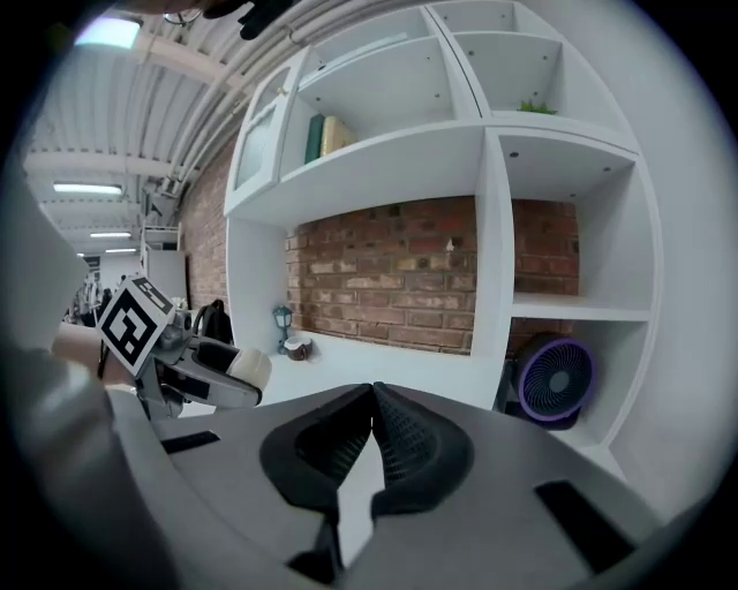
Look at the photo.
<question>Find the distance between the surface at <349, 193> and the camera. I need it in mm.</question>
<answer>421 millimeters.</answer>
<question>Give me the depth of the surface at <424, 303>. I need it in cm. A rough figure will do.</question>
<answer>55 centimeters.</answer>
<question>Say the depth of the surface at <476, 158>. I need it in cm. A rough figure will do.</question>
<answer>25 centimeters.</answer>
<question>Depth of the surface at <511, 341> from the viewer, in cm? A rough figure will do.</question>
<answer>44 centimeters.</answer>
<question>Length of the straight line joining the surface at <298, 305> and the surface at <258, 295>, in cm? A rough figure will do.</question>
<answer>22 centimeters.</answer>
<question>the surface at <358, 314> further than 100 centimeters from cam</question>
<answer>Nope.</answer>
